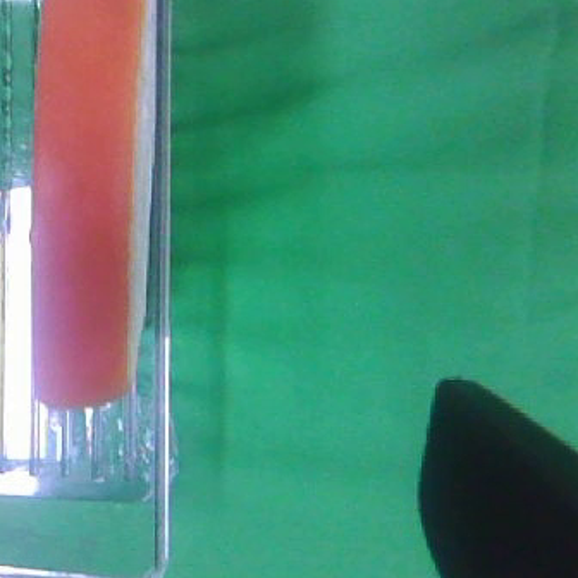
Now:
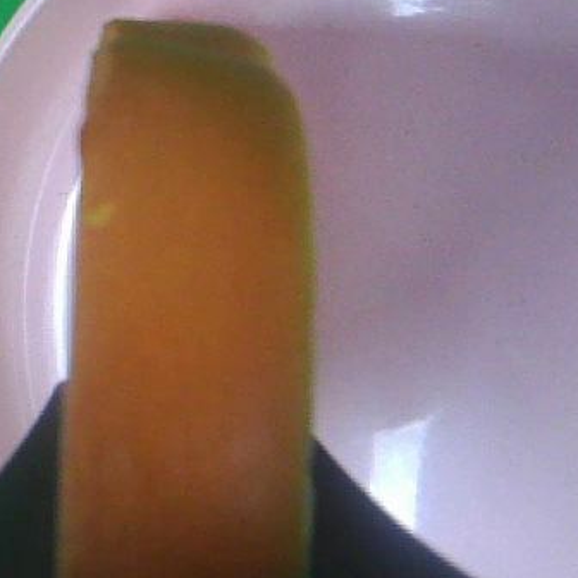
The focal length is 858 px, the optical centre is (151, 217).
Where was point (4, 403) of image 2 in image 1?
out of view
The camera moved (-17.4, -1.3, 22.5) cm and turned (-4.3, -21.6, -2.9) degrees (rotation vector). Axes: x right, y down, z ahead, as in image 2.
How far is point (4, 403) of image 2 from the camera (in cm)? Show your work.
In image 1: out of view, so can't triangulate
Depth by eye ≈ 20.3 cm
